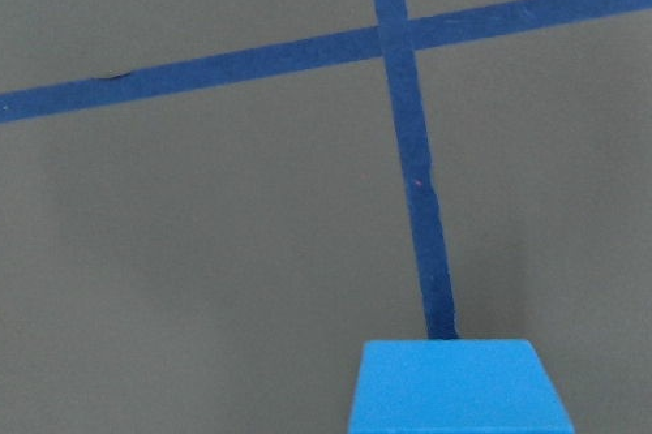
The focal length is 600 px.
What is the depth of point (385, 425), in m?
0.123
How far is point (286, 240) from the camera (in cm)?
19.6
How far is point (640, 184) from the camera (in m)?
0.184
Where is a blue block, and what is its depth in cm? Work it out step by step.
Location: (434, 396)
Opposite edges: (355, 397), (558, 397)
Span in pixels = 558 - 355 = 203 px
Physical span ≈ 4.5 cm
Depth = focal length × physical span / span in pixels = 600 × 4.5 / 203 = 13.3 cm
